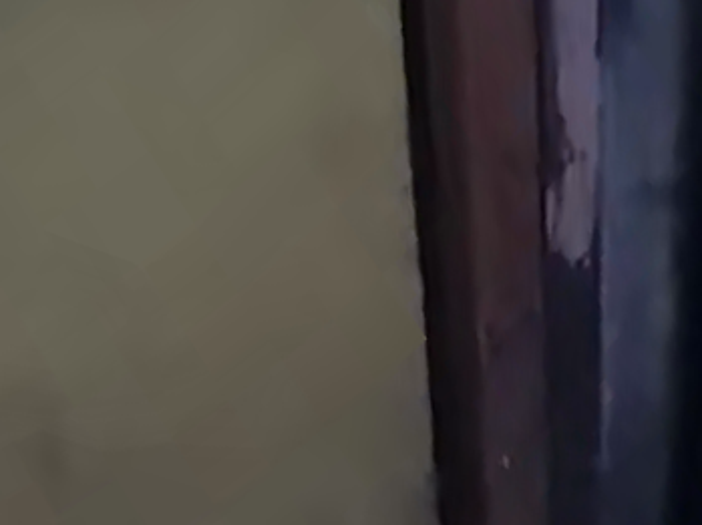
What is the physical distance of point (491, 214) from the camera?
1010 mm

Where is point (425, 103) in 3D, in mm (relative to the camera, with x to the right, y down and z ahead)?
(51, -108, 993)

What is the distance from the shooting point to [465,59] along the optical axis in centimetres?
96.3

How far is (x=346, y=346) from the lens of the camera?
102.2cm

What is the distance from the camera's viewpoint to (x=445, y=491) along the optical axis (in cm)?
115.5

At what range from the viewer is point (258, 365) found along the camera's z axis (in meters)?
0.98

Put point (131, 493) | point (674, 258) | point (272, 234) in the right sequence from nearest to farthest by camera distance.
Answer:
point (272, 234)
point (131, 493)
point (674, 258)

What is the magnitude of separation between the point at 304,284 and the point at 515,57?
0.20 m

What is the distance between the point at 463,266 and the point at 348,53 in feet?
0.80

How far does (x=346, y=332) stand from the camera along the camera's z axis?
3.316ft

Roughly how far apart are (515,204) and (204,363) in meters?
0.24

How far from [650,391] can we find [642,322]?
0.08m

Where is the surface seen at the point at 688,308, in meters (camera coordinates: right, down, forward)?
(0.312, 0.042, 1.328)

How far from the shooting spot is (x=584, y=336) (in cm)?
111.1

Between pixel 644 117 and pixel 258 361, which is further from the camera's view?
pixel 644 117

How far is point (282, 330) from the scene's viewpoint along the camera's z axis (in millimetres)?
969

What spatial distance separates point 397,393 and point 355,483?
87 millimetres

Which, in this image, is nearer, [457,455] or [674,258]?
[457,455]

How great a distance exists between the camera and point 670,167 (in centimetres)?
126.1

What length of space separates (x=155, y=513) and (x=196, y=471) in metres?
0.04

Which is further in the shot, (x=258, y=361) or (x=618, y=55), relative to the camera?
(x=618, y=55)

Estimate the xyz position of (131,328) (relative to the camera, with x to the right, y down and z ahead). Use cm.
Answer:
(-13.2, 4.0, 88.8)

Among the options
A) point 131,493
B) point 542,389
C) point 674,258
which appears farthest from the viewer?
point 674,258
